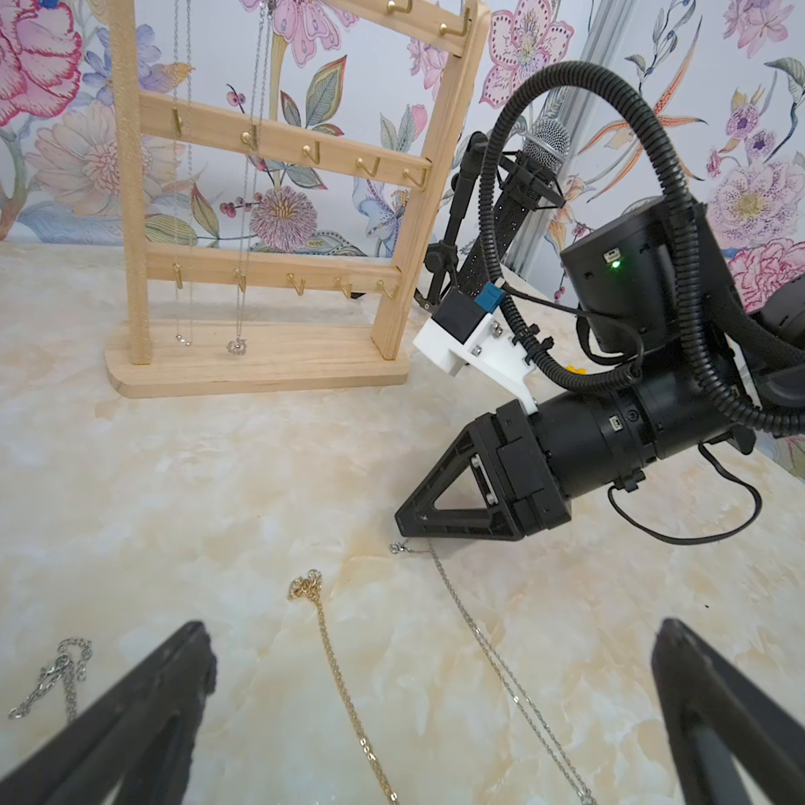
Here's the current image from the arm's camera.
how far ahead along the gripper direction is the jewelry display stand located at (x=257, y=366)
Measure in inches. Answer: Around 11.2 inches forward.
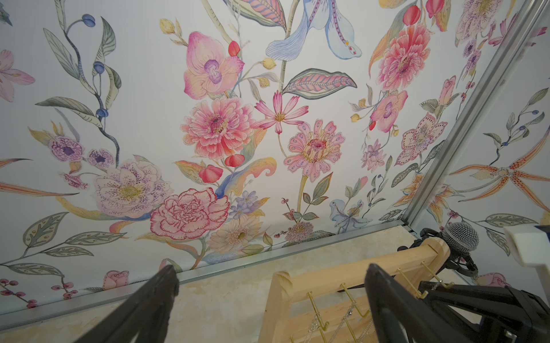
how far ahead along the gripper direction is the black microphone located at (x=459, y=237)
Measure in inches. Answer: Around 7.9 inches forward.
